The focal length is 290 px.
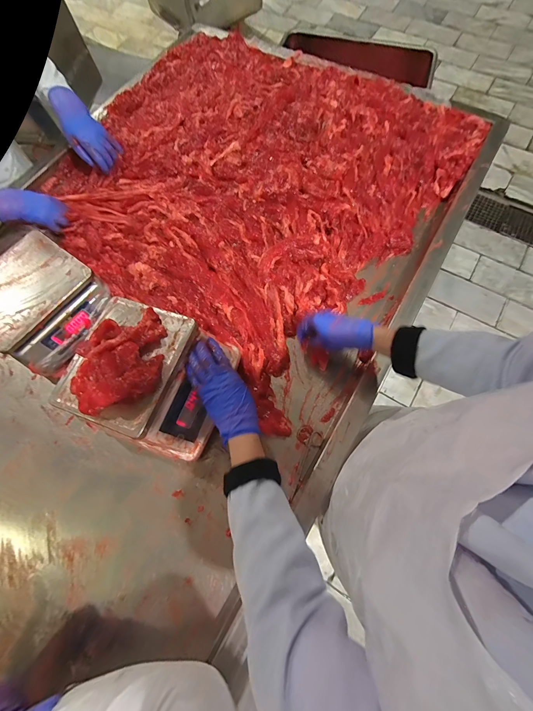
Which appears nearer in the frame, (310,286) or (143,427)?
(143,427)

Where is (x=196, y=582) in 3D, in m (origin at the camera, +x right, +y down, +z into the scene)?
(-0.116, 0.378, 0.486)

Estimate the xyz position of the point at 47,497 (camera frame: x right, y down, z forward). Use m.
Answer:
(-0.415, 0.269, 0.553)

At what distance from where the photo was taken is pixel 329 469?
1.615 feet

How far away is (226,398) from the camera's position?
450 mm

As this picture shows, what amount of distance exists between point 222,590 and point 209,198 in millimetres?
774

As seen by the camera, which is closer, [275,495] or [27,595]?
[275,495]

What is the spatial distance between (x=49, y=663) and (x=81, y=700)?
19.0 centimetres

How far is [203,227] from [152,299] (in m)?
0.196

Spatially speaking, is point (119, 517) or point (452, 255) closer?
point (119, 517)

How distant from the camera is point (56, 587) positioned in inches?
19.58

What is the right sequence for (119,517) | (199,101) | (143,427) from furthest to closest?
1. (199,101)
2. (119,517)
3. (143,427)

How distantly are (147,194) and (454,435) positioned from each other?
799 mm

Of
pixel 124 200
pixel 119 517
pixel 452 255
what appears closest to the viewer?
pixel 119 517

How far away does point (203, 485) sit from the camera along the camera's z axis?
1.749 feet

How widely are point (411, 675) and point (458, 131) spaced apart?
102.3 cm

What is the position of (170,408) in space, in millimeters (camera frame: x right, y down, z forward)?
(-156, 85, 472)

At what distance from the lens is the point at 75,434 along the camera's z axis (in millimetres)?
586

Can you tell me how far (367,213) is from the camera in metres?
0.684

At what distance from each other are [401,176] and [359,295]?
1.171 feet

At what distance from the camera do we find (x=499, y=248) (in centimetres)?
157.8

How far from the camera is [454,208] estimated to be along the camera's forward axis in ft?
2.210

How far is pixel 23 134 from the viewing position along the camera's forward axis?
1.664 m
